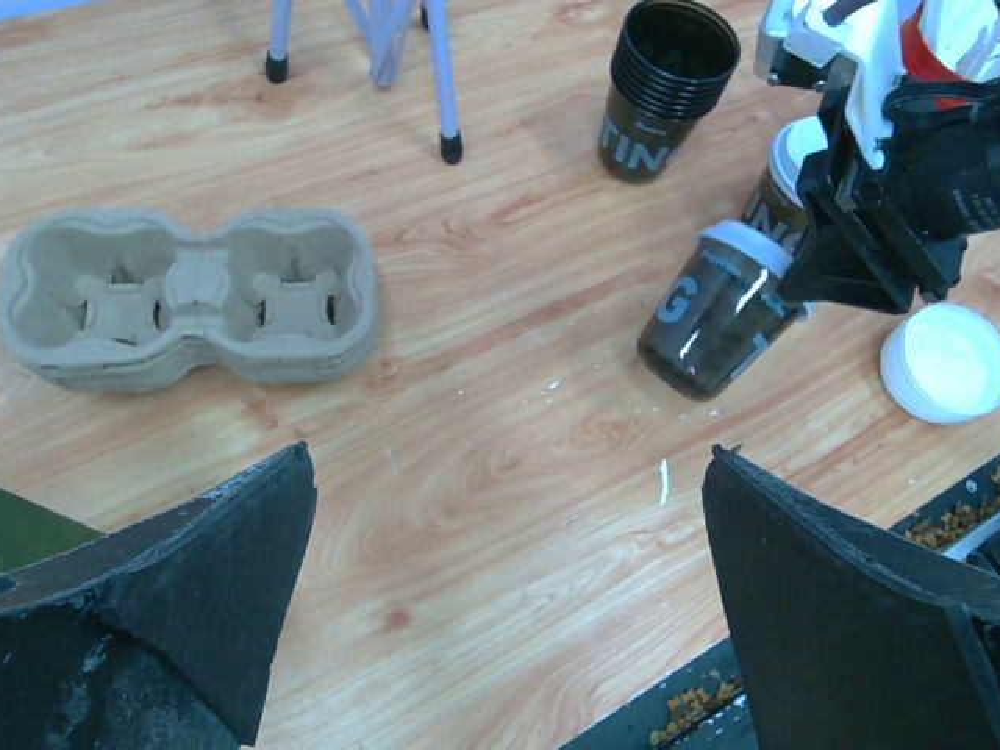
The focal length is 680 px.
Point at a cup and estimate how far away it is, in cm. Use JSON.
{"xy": [680, 50], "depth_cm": 53.9}
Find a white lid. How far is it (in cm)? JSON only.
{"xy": [947, 358], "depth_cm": 53.1}
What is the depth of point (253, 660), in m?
0.114
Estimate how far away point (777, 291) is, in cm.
40.4
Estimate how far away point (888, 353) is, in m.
0.537
